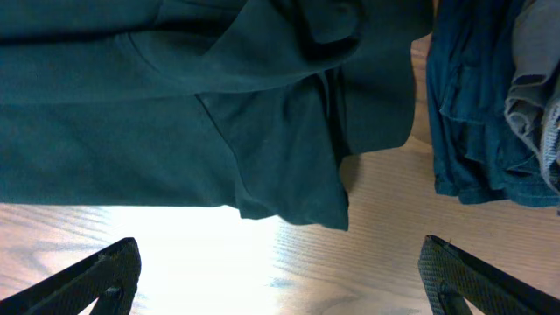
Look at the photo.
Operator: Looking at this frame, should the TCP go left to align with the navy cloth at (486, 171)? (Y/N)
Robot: N.
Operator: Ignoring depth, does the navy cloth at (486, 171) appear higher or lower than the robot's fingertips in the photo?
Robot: Higher.
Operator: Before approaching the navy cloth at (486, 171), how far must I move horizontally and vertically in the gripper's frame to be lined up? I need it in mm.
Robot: 179 millimeters to the right / 41 millimeters down.
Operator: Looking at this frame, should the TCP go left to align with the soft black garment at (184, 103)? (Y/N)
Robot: Y.
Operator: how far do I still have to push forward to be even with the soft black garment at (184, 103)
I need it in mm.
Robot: 161 millimeters.
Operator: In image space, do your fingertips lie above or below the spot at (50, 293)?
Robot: Above.
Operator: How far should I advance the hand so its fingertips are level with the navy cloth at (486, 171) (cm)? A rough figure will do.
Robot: 14 centimeters.
